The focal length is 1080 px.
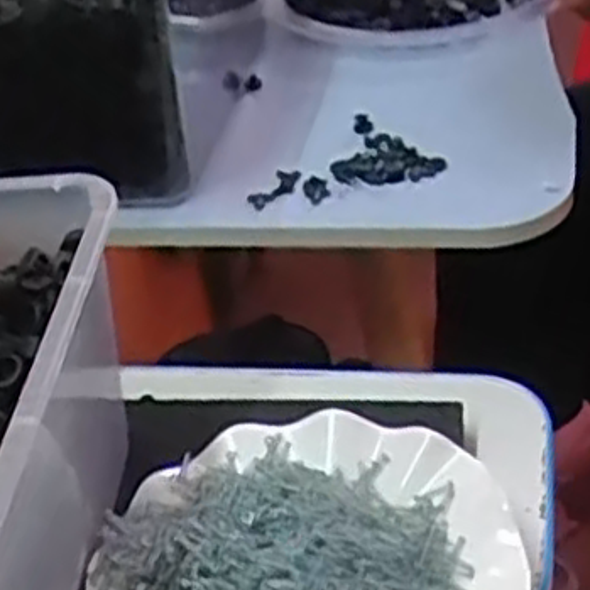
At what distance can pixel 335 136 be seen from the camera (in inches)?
26.26

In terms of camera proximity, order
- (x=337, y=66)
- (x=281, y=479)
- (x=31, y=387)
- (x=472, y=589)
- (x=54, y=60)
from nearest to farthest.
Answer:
(x=31, y=387), (x=472, y=589), (x=281, y=479), (x=54, y=60), (x=337, y=66)

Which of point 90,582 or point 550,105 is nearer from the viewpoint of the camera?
point 90,582

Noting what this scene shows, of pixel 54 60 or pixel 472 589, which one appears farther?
pixel 54 60

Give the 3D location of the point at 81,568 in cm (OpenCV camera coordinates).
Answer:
(-9.3, 12.0, 47.0)

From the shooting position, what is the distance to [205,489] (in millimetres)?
492

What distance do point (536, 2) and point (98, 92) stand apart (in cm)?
35.6

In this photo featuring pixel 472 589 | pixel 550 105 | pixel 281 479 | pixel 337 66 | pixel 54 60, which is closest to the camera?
pixel 472 589

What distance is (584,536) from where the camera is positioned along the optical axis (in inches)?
46.56

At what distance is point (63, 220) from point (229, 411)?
5.44 inches

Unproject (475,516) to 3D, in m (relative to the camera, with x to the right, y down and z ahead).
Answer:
(0.080, 0.098, 0.466)

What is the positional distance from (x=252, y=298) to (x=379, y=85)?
2.355 ft

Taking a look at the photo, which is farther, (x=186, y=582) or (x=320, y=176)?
(x=320, y=176)

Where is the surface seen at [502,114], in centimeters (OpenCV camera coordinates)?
(12.7, -11.0, 66.0)

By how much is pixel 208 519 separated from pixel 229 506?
0.012 m

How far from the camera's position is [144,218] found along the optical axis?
2.047 feet

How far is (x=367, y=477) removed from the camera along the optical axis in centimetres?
50.2

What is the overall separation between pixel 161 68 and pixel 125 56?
2.0cm

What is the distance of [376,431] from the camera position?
0.512 meters

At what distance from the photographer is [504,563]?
1.458 feet

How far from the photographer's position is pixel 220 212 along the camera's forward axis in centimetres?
61.9

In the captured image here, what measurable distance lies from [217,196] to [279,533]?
234mm

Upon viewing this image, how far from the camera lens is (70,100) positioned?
622mm
